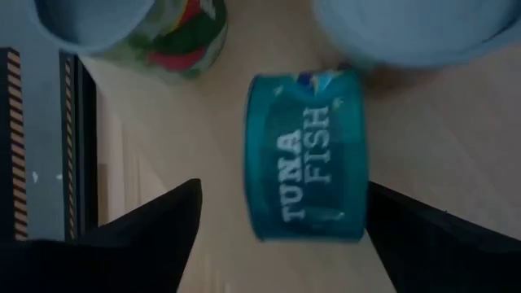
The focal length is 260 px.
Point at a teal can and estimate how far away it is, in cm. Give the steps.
Pixel: (306, 177)
Edges: (306, 72), (306, 238)
Apparent size = 238 − 72 = 166 px
True size ≈ 5.1 cm
Depth = focal length × true size / apparent size = 260 × 5.1 / 166 = 8.0 cm
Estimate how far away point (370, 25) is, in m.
0.078
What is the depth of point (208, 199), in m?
0.147
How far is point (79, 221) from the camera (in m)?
0.335
